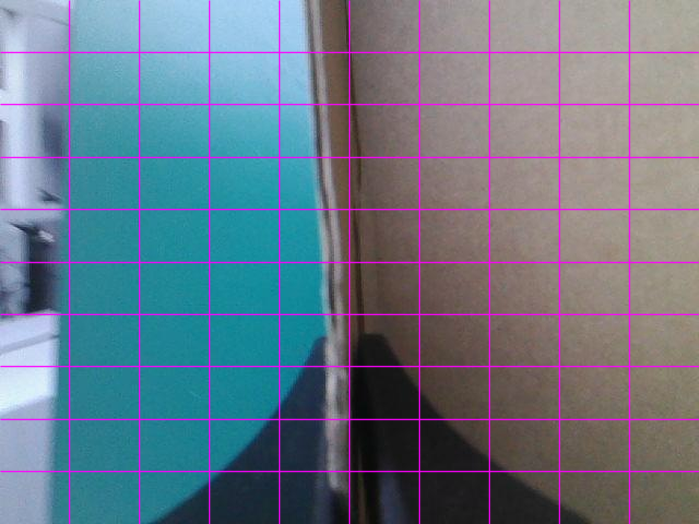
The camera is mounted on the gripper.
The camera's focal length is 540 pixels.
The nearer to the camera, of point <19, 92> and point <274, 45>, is point <274, 45>.
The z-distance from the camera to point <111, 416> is forty-one centimetres.
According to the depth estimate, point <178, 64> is thirty-two centimetres from the camera.
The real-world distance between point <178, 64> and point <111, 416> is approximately twenty-six centimetres.
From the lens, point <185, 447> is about thirty-six centimetres away.
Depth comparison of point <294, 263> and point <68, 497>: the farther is point <68, 497>.
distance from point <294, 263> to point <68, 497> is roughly thirty-four centimetres
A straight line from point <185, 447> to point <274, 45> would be twenty-six centimetres long.
